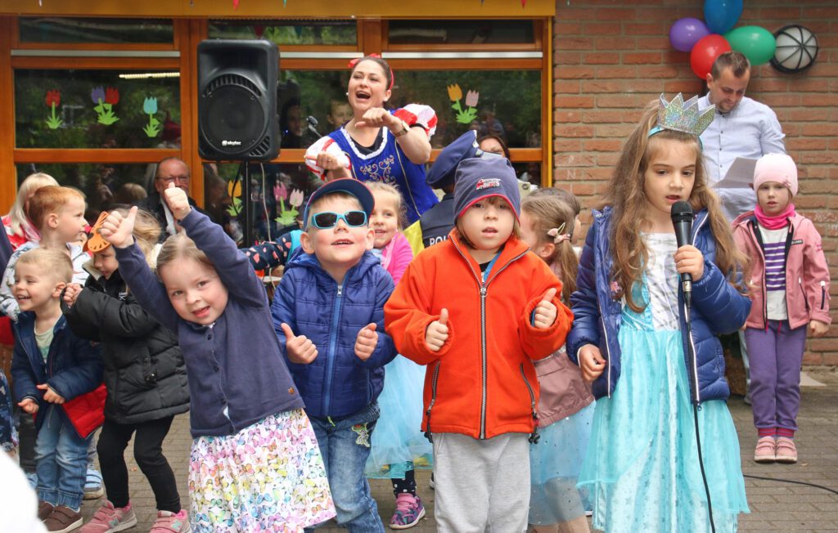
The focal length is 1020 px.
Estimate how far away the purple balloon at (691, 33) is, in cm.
840.6
